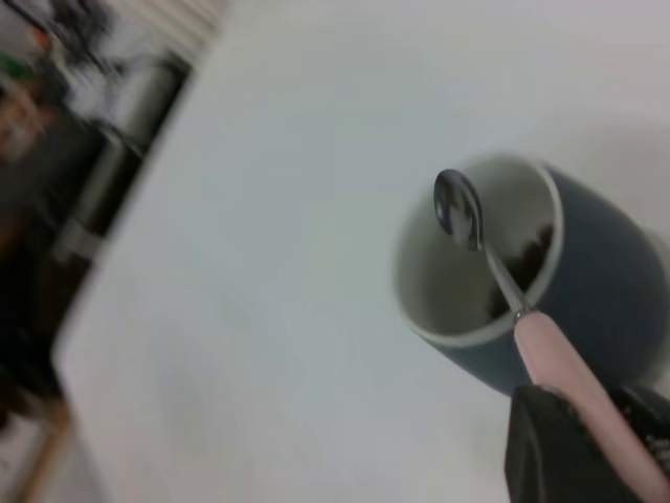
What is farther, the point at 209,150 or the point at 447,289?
the point at 209,150

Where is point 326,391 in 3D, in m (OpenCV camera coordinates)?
(-0.002, 0.085, 0.404)

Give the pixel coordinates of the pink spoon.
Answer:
(492, 262)

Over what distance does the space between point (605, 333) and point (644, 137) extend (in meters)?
0.119

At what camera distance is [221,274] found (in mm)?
553

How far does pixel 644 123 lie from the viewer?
12.01 inches

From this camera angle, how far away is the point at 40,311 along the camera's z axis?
1543 millimetres

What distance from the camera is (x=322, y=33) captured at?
567 mm

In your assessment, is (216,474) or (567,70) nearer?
(567,70)

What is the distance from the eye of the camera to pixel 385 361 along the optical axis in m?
0.375

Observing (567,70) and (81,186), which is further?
(81,186)

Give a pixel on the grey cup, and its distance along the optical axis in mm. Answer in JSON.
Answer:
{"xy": [597, 272], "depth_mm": 225}

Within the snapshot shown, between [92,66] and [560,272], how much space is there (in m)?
1.455

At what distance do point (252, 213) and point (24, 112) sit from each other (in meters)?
1.351

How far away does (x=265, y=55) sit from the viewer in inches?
25.16

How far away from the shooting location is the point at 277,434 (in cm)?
42.5

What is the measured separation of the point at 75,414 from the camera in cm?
66.9

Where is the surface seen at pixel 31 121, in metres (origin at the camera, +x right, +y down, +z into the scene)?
(-0.716, -0.329, 1.548)

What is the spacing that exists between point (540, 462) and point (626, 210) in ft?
0.764
